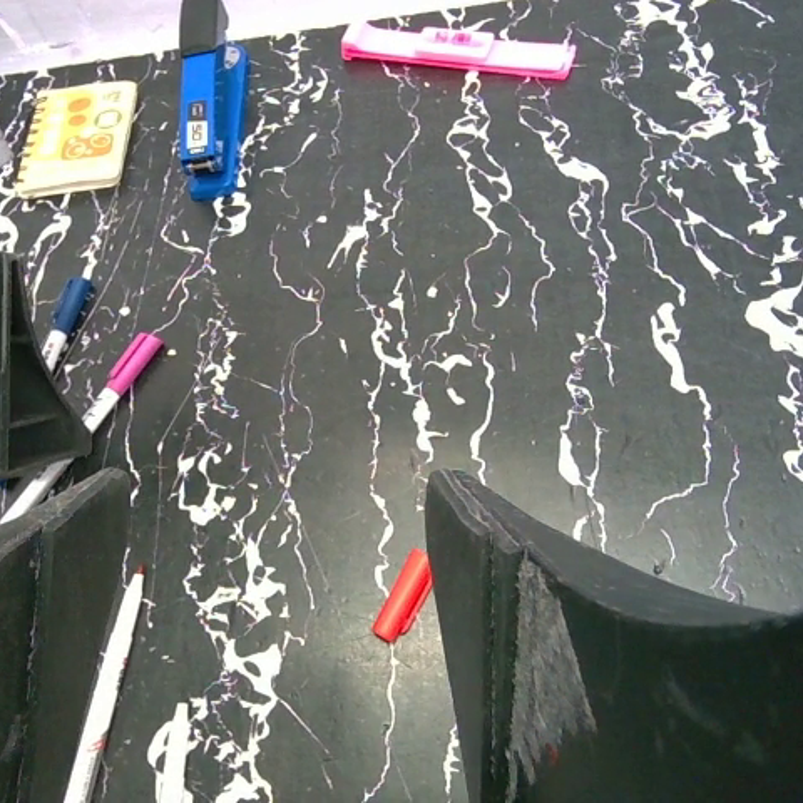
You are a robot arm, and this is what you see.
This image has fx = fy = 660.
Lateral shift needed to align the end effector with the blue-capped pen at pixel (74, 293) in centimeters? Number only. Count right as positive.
-13.7
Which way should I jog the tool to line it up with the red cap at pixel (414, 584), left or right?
right
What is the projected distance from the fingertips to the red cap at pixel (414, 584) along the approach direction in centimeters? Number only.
4.3
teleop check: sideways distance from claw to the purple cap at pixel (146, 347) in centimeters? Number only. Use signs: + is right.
-8.5
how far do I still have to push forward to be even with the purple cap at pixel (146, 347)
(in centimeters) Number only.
19.1
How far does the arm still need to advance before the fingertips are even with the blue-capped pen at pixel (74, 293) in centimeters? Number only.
23.7
